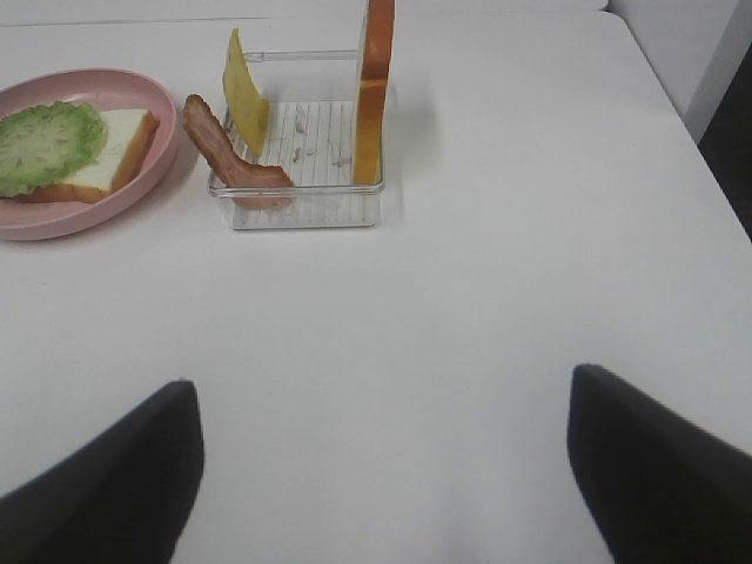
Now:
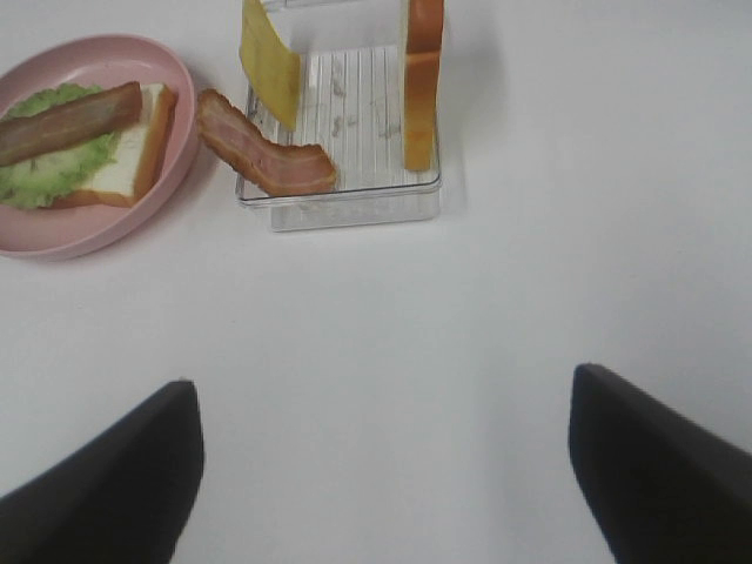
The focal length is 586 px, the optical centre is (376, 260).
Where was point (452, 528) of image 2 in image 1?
[376, 464]
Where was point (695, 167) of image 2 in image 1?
[585, 201]
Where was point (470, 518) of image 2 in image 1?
[392, 456]
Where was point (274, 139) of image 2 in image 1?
[242, 157]
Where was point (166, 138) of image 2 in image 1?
[145, 152]
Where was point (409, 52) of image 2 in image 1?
[363, 78]
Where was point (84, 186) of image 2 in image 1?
[65, 180]
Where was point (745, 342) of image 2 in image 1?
[624, 326]
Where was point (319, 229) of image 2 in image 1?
[275, 230]
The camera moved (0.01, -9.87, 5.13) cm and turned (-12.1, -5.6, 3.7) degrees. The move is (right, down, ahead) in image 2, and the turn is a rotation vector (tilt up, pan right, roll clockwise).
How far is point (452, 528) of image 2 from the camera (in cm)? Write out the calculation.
Same point in image 1: (376, 464)
Lens distortion: small
Without the rotation = (376, 464) rotated by (12.1, 5.6, -3.7) degrees = (441, 331)
Parallax in y = 331 - 528 = -197 px
Pixels from centre = 331 - 260 = 71 px
Depth = (focal length · move down - pixels from centre · move ahead) / parallax = (586 · (-9.87) - 71 · 5.13) / (-197) = (-5783.82 - 364.23) / (-197) = -6148.05 / (-197) = 31.2 cm
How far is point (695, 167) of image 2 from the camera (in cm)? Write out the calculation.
Same point in image 1: (585, 201)
Lens distortion: small
Without the rotation = (585, 201) rotated by (12.1, 5.6, -3.7) degrees = (656, 49)
Parallax in y = 49 - 167 = -118 px
Pixels from centre = 49 - 260 = -211 px
Depth = (focal length · move down - pixels from centre · move ahead) / parallax = (586 · (-9.87) - (-211) · 5.13) / (-118) = (-5783.82 - (-1082.43)) / (-118) = -4701.39 / (-118) = 39.8 cm
